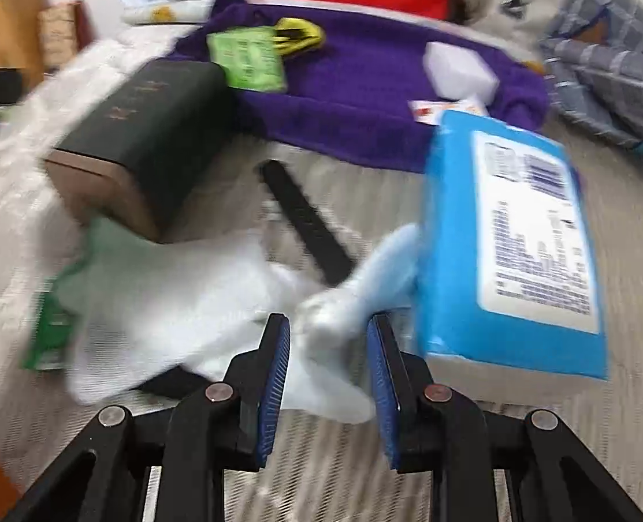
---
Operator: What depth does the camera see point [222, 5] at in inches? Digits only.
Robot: 13
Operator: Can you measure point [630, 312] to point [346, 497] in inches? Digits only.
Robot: 9
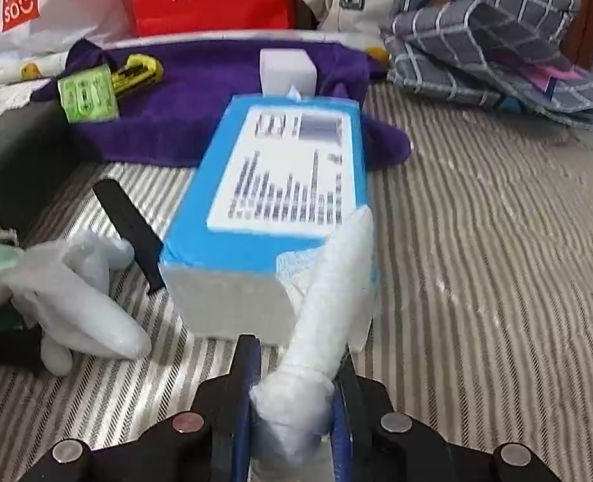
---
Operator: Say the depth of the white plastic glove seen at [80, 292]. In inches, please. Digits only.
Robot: 7
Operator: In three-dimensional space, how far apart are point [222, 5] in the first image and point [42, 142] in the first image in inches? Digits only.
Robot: 10
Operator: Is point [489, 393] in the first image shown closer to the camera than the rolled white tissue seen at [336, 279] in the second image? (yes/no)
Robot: No.
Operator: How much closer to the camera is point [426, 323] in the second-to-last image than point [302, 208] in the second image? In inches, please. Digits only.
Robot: 2
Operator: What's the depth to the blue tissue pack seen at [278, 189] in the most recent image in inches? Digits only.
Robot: 7
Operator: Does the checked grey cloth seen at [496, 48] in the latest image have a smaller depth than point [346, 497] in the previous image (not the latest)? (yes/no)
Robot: No.
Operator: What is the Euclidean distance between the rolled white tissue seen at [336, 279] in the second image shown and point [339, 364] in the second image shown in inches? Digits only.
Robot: 1
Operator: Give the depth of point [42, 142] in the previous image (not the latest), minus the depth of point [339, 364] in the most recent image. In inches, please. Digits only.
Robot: 6
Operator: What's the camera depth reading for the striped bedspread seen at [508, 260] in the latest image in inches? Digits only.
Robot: 9
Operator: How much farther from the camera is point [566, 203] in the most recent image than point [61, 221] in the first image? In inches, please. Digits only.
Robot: 3
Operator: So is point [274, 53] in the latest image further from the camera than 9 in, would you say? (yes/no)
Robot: Yes.
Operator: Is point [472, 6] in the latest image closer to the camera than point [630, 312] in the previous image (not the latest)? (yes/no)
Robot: No.
